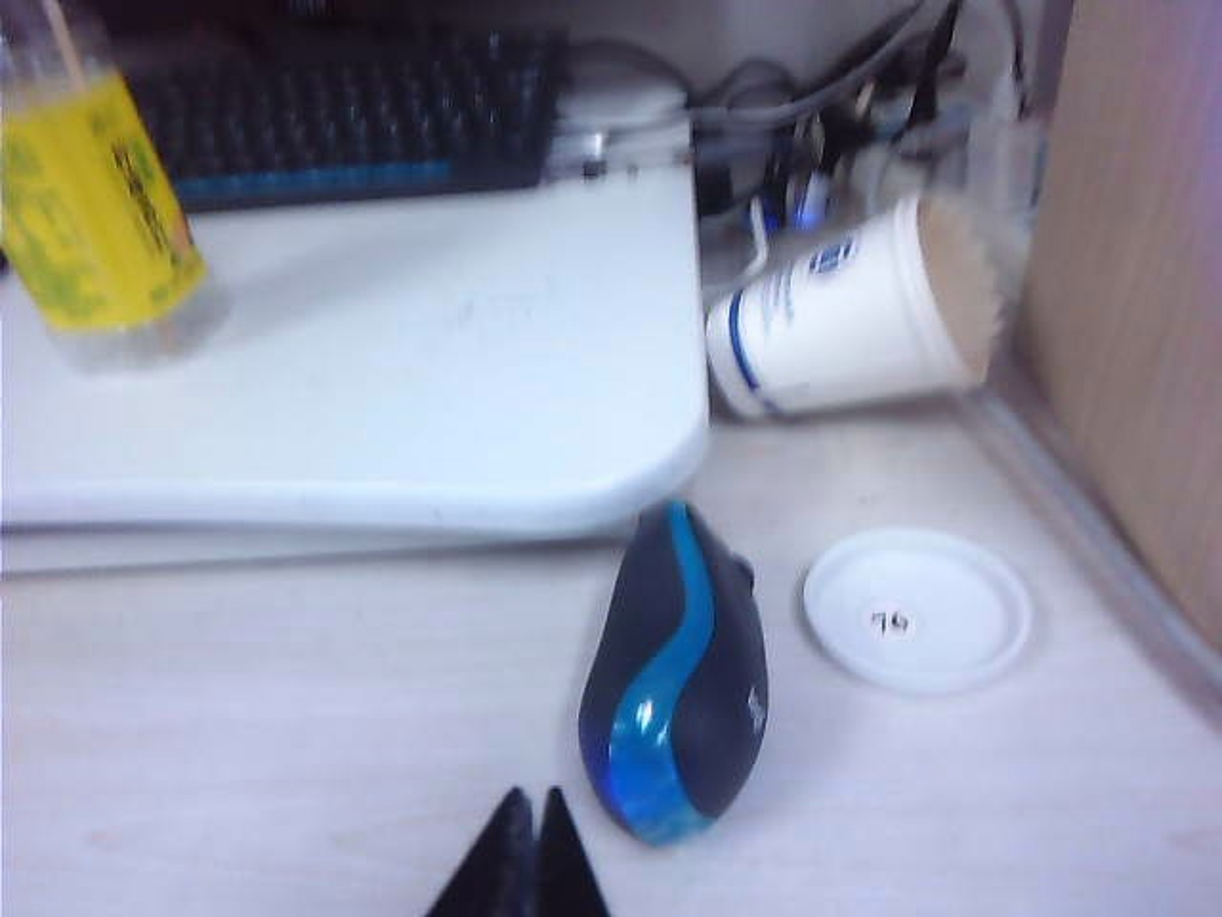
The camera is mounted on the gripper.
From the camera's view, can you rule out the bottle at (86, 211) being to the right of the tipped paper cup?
yes
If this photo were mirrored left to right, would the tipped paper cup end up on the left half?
yes
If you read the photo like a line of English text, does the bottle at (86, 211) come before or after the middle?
before
